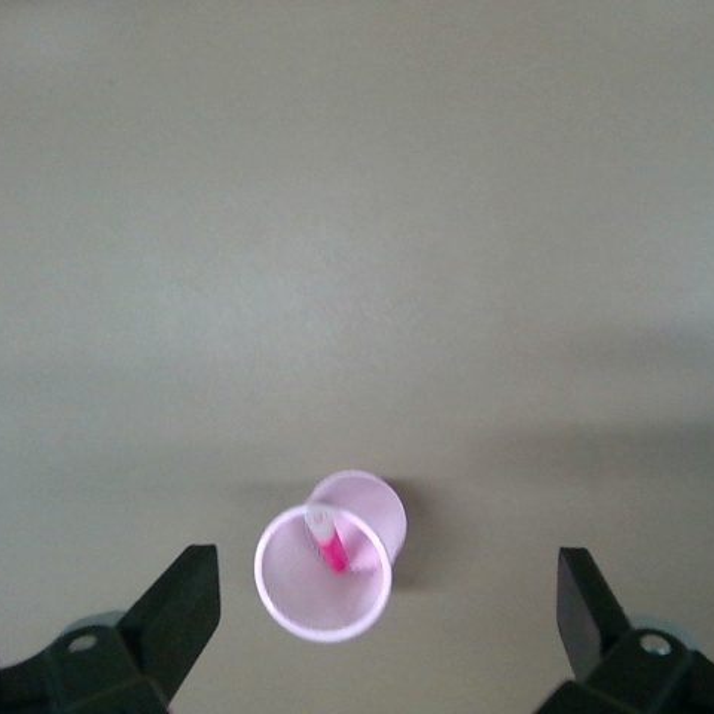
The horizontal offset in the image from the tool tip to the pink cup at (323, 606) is 6.2 cm to the left.
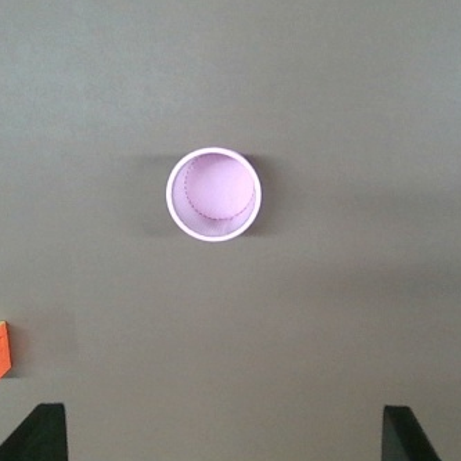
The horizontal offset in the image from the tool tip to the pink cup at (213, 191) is 4.0 cm to the left.
